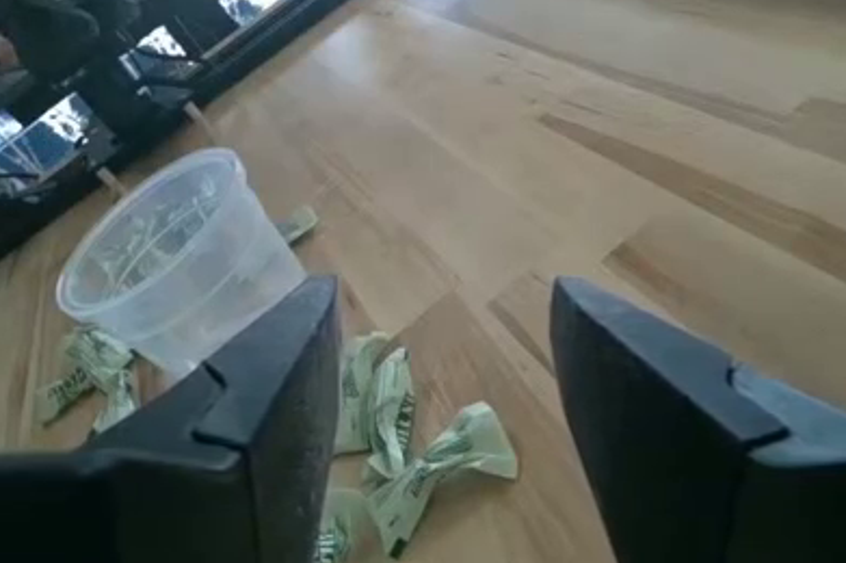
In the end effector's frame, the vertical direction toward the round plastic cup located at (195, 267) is down.
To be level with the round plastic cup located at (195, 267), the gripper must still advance 15.7 cm.
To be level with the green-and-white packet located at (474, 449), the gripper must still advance 9.6 cm.
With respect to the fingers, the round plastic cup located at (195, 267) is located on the left.
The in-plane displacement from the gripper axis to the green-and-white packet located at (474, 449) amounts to 2.1 cm to the right and 11.4 cm down.
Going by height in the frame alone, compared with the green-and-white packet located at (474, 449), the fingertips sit higher.
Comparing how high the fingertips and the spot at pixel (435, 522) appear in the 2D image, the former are higher.
